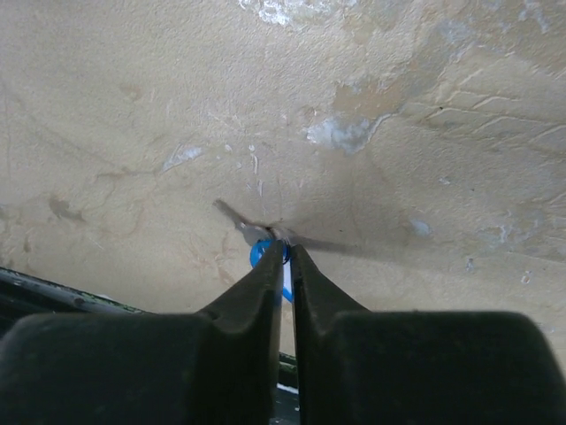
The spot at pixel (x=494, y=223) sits 0.125 meters from the camera.
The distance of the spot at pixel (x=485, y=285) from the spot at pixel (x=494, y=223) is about 0.031 meters.
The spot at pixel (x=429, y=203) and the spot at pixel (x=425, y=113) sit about 0.034 meters from each other.
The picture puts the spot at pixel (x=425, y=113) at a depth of 0.111 meters.
